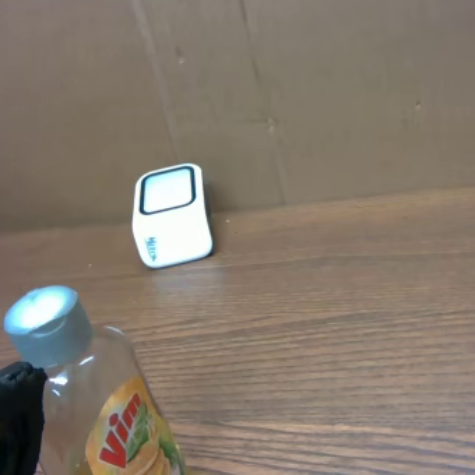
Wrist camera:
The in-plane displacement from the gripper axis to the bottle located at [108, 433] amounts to 8.1 cm left and 10.4 cm down.
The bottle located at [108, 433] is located 15.2 cm from the end effector's fingertips.
